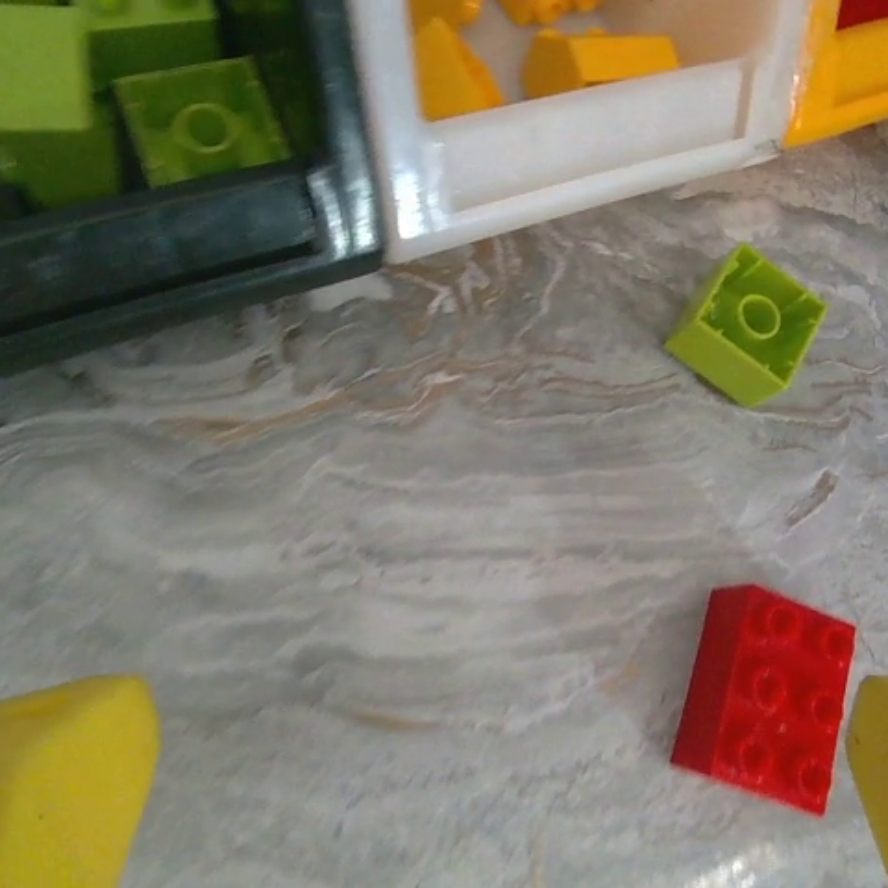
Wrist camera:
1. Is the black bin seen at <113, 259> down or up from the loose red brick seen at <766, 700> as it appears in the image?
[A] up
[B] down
[A]
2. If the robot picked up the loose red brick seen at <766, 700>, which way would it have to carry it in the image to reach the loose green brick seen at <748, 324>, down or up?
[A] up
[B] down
[A]
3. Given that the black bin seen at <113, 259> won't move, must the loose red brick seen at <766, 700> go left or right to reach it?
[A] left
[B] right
[A]
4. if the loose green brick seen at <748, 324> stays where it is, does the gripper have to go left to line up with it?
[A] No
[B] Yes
[A]
